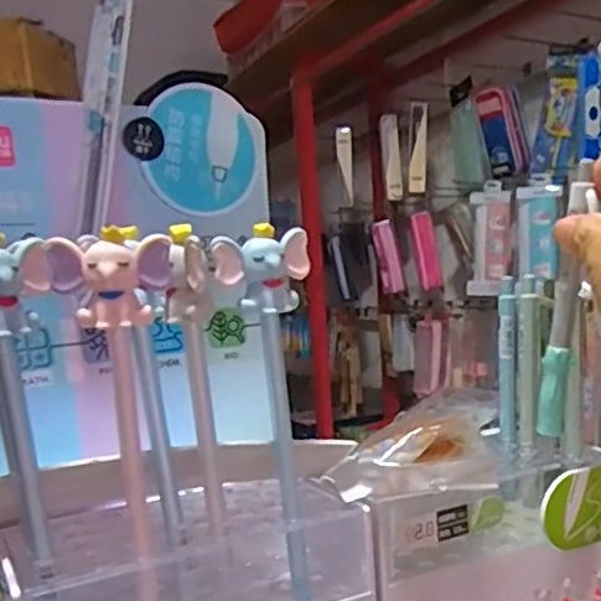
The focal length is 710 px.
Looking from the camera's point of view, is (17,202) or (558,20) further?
(558,20)

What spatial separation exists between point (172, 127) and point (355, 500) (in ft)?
0.620

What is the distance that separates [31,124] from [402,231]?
1.918m

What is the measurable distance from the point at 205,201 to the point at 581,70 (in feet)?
4.410

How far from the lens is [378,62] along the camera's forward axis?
206.3 centimetres

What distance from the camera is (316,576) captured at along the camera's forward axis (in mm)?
322

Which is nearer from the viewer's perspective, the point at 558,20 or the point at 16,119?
the point at 16,119

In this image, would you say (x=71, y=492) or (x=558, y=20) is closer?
(x=71, y=492)

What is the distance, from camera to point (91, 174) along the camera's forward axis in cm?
33.0

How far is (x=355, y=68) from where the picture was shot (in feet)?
6.822

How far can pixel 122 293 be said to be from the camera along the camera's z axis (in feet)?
0.839

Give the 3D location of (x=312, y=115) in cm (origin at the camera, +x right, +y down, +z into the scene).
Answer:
(3.9, -52.4, 221.5)

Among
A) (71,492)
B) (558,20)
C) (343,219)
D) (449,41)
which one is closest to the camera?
(71,492)

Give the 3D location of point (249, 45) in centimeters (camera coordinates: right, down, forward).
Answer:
(-15.5, -77.4, 239.1)

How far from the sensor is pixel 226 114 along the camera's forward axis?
35.5 cm

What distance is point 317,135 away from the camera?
2241 mm

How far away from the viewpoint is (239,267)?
0.285 metres

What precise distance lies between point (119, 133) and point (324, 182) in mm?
1951

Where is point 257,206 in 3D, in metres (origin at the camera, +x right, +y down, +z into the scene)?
(-0.021, -0.044, 0.368)

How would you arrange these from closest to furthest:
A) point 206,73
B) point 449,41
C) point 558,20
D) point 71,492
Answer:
point 71,492 < point 558,20 < point 449,41 < point 206,73

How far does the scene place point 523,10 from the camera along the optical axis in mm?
1802

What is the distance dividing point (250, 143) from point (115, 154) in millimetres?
65

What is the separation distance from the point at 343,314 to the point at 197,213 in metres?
1.954
